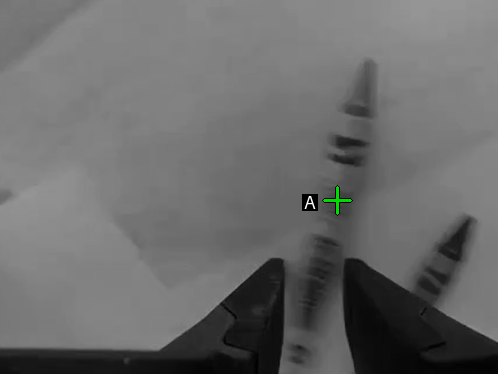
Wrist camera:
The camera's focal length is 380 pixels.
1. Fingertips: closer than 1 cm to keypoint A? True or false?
false
